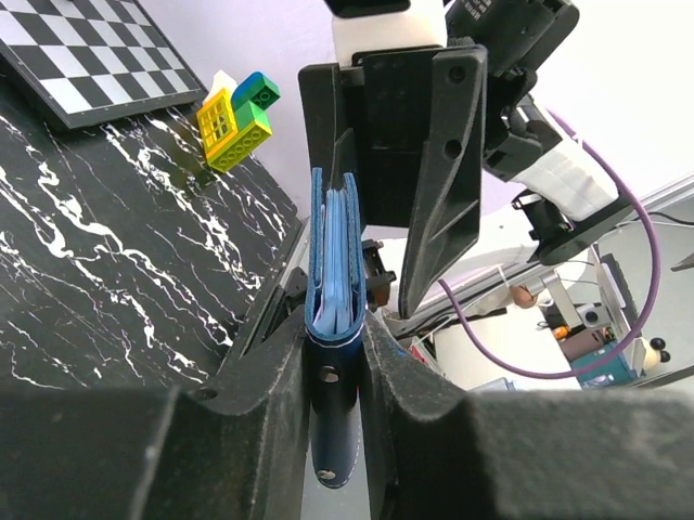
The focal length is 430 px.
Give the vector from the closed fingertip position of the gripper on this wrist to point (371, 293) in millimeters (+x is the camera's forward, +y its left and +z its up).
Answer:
(348, -40, -16)

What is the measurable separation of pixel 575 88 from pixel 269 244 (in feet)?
1.720

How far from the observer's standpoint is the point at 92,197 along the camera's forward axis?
396 millimetres

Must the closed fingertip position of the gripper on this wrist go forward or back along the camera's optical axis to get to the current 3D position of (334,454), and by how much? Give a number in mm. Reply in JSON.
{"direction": "back", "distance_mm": 21}

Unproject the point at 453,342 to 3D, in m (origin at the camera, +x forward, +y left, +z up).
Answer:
(3.514, -0.950, -0.657)

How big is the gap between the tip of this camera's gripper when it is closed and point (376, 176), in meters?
0.122

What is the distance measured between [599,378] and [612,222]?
265.3 centimetres

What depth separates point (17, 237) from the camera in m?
0.317

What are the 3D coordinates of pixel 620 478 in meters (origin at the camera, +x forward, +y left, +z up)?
(0.030, -0.020, -0.015)

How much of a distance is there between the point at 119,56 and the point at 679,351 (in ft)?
9.726

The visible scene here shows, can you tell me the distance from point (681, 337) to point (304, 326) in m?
3.012

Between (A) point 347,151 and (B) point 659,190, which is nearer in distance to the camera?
(A) point 347,151

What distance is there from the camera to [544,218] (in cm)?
51.9

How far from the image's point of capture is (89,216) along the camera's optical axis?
38.3cm

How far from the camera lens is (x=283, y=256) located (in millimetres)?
648

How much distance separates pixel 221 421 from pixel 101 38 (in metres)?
0.598

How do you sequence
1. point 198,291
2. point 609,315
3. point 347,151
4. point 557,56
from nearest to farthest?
point 347,151 → point 198,291 → point 557,56 → point 609,315

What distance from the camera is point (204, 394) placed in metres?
0.071

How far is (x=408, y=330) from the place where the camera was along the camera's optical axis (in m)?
0.895

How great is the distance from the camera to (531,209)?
1.731 ft

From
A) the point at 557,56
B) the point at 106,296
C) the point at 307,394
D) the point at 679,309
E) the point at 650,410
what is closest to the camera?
the point at 650,410

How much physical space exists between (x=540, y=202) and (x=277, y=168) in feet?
1.456

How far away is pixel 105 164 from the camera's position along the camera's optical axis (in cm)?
43.2

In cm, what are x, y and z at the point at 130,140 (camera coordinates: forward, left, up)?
(48.3, 23.9, 14.1)

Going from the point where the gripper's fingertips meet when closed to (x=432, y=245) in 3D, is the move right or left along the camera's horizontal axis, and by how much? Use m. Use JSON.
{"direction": "right", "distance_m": 0.048}

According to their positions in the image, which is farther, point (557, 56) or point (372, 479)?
point (557, 56)

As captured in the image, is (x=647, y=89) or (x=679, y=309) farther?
(x=679, y=309)
